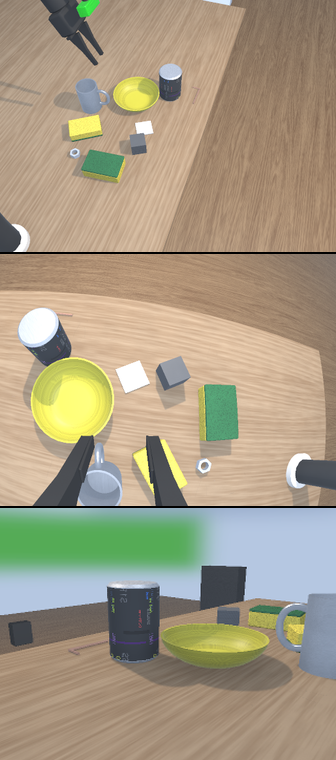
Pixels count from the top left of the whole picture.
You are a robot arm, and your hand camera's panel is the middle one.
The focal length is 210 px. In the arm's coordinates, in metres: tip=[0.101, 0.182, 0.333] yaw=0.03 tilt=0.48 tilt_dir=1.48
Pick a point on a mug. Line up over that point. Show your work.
Mug: pixel (101, 485)
Where the gripper would land: (120, 435)
Gap right in the picture ≈ -0.037 m
Gap up in the picture ≈ -0.094 m
Picture right, in the arm's axes = (cos(yaw), sin(yaw)) = (cos(0.03), sin(0.03)) = (1.000, 0.030)
Picture up, in the arm's axes = (-sin(yaw), cos(yaw)) = (-0.030, 1.000)
Move = gap right · picture right + gap up · picture up = -0.037 · (1.000, 0.030) + (-0.094) · (-0.030, 1.000) = (-0.034, -0.095) m
Target = tip + move = (0.101, 0.182) + (-0.034, -0.095) = (0.067, 0.087) m
Distance to move = √((-0.034)² + (-0.095)²) = 0.101 m
Lined up before the move (within 0.02 m)? 0.101 ≥ 0.02, so no
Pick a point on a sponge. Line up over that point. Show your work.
Sponge: pixel (217, 413)
Where the gripper would land: (120, 435)
Gap right in the picture ≈ 0.179 m
Gap up in the picture ≈ 0.035 m
Picture right, in the arm's axes = (cos(yaw), sin(yaw)) = (cos(0.03), sin(0.03)) = (1.000, 0.030)
Picture up, in the arm's axes = (-sin(yaw), cos(yaw)) = (-0.030, 1.000)
Move = gap right · picture right + gap up · picture up = 0.179 · (1.000, 0.030) + 0.035 · (-0.030, 1.000) = (0.178, 0.040) m
Target = tip + move = (0.101, 0.182) + (0.178, 0.040) = (0.279, 0.222) m
Distance to move = √(0.178² + 0.040²) = 0.182 m
Lined up before the move (within 0.02 m)? 0.182 ≥ 0.02, so no
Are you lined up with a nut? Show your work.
Nut: pixel (206, 466)
Where the gripper would land: (120, 435)
Gap right in the picture ≈ 0.166 m
Gap up in the picture ≈ -0.068 m
Picture right, in the arm's axes = (cos(yaw), sin(yaw)) = (cos(0.03), sin(0.03)) = (1.000, 0.030)
Picture up, in the arm's axes = (-sin(yaw), cos(yaw)) = (-0.030, 1.000)
Move = gap right · picture right + gap up · picture up = 0.166 · (1.000, 0.030) + (-0.068) · (-0.030, 1.000) = (0.168, -0.063) m
Target = tip + move = (0.101, 0.182) + (0.168, -0.063) = (0.269, 0.119) m
Distance to move = √(0.168² + (-0.063)²) = 0.179 m
Lined up (within 0.02 m)? 0.179 ≥ 0.02, so no
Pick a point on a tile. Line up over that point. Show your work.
Tile: pixel (132, 377)
Where the gripper would land: (120, 435)
Gap right in the picture ≈ 0.024 m
Gap up in the picture ≈ 0.112 m
Picture right, in the arm's axes = (cos(yaw), sin(yaw)) = (cos(0.03), sin(0.03)) = (1.000, 0.030)
Picture up, in the arm's axes = (-sin(yaw), cos(yaw)) = (-0.030, 1.000)
Move = gap right · picture right + gap up · picture up = 0.024 · (1.000, 0.030) + 0.112 · (-0.030, 1.000) = (0.021, 0.113) m
Target = tip + move = (0.101, 0.182) + (0.021, 0.113) = (0.122, 0.295) m
Distance to move = √(0.021² + 0.113²) = 0.115 m
Lined up before the move (within 0.02 m)? 0.115 ≥ 0.02, so no
